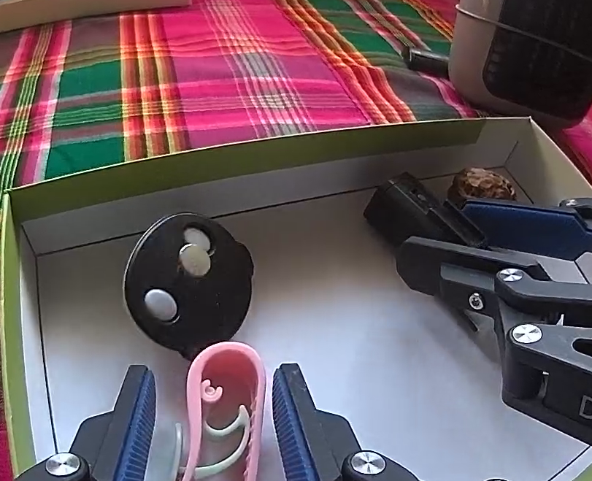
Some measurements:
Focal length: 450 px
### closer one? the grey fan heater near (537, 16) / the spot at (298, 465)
The spot at (298, 465)

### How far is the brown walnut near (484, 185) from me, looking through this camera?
Around 7.0 inches

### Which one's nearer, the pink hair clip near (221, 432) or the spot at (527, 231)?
The pink hair clip near (221, 432)

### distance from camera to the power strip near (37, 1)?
Around 10.1 inches

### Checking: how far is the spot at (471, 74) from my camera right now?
Around 9.9 inches

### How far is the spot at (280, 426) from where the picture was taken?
Around 4.0 inches

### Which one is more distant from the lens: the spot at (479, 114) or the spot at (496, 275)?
The spot at (479, 114)

